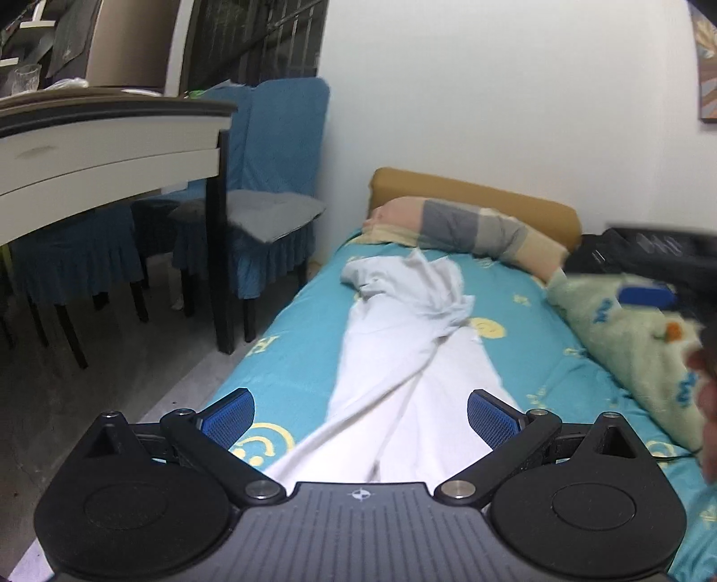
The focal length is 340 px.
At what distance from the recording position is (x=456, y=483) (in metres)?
0.06

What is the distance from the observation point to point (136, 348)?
36.45 inches

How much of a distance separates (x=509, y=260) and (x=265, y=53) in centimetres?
147.1

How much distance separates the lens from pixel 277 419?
321mm

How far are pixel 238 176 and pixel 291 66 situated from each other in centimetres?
61.1

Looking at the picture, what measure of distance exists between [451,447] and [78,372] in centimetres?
109.7

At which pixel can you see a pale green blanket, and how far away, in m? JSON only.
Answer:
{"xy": [628, 349], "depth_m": 0.422}

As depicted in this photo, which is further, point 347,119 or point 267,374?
point 347,119

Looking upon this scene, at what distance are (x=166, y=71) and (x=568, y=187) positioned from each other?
6.834 feet

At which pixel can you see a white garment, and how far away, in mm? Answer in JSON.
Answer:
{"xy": [403, 354], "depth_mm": 406}

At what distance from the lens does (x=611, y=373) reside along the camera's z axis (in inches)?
18.59

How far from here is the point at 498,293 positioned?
675 mm

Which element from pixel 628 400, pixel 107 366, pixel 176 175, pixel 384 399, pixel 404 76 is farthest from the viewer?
pixel 404 76

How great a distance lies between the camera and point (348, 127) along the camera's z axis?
1212 millimetres

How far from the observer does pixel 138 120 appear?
0.42 metres

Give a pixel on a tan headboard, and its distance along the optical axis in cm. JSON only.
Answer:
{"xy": [471, 193], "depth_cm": 109.7}

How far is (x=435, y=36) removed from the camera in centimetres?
95.4

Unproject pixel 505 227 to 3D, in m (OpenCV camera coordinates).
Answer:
(0.402, -0.231, 0.851)

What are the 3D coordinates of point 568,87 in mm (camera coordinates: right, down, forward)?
(807, -868, 889)

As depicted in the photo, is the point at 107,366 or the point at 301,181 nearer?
the point at 107,366

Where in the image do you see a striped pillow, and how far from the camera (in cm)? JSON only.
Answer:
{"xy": [471, 224], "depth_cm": 86.0}

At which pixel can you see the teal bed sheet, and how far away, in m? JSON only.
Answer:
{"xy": [291, 358], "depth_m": 0.419}

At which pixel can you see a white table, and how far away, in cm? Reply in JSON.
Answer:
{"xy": [112, 148], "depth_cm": 39.8}
